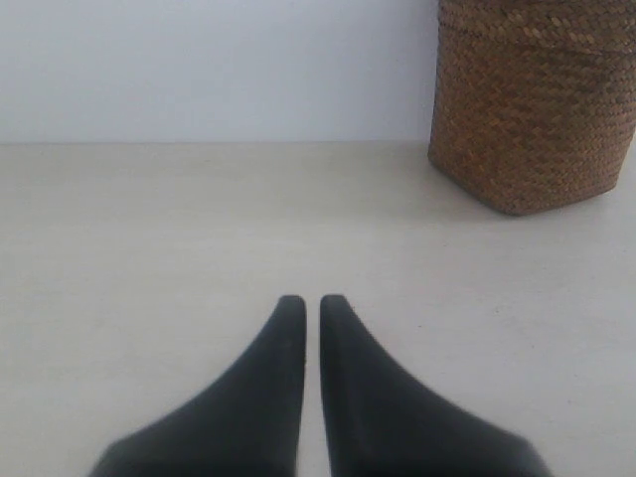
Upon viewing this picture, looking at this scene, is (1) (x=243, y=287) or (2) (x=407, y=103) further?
(2) (x=407, y=103)

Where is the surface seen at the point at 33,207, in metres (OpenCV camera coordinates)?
(-0.295, -0.010, 0.515)

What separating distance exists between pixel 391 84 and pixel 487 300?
343 millimetres

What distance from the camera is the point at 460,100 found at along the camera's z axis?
0.504 meters

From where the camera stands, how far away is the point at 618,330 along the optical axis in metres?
0.377

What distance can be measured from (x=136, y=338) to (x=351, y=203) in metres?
0.263

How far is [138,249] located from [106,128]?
273 mm

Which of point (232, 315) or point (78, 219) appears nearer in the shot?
point (232, 315)

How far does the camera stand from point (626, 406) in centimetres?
31.8

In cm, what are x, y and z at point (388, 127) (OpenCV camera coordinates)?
(9.9, -12.2, 67.5)

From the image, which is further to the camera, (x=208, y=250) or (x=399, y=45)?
(x=399, y=45)

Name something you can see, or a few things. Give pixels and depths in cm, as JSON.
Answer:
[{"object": "basket", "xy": [533, 110], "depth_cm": 45.2}]

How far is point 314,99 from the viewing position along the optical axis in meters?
0.647

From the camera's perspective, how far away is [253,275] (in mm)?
424

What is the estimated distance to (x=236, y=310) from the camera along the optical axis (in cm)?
38.7

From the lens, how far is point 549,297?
406 mm

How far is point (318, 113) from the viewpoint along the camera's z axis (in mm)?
657

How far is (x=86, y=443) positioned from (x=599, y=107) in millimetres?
478
